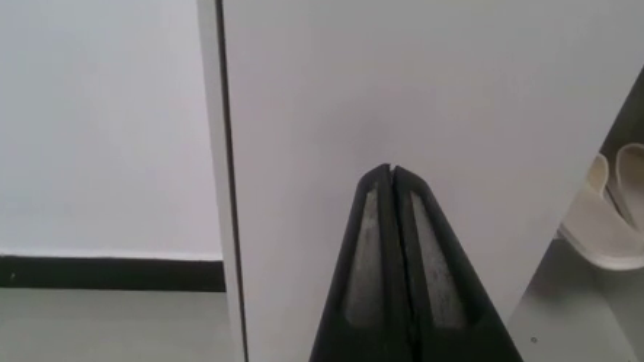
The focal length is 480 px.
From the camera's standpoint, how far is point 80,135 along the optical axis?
1.949ft

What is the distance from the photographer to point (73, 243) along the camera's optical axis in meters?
0.700

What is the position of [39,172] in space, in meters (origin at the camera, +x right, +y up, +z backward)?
(-0.353, 0.010, -0.626)

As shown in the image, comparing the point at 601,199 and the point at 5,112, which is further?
the point at 5,112

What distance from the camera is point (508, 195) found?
304 millimetres

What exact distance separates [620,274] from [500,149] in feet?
1.445

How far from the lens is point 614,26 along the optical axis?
0.772ft

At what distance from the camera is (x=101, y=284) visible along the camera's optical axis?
73.5 centimetres

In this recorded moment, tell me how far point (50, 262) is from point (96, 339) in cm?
13.1

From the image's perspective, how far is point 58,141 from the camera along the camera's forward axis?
1.965 feet

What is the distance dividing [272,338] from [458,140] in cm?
22.3

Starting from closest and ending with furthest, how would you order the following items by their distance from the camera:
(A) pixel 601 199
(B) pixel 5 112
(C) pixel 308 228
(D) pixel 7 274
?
(C) pixel 308 228 → (A) pixel 601 199 → (B) pixel 5 112 → (D) pixel 7 274

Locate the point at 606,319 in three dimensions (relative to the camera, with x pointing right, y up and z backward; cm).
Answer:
(37.4, -18.1, -59.7)

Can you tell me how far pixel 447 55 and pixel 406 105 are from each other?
0.033 metres

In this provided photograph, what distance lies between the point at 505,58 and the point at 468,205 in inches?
4.00

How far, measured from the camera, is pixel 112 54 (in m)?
0.532

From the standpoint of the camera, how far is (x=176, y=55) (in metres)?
0.532

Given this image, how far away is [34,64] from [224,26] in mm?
416

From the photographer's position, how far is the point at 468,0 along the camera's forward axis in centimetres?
22.5

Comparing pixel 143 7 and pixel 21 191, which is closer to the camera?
pixel 143 7

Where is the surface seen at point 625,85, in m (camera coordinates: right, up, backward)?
(0.168, 0.053, -0.257)

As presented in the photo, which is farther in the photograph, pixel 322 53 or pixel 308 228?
pixel 308 228

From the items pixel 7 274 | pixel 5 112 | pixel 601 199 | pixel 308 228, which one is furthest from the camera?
pixel 7 274
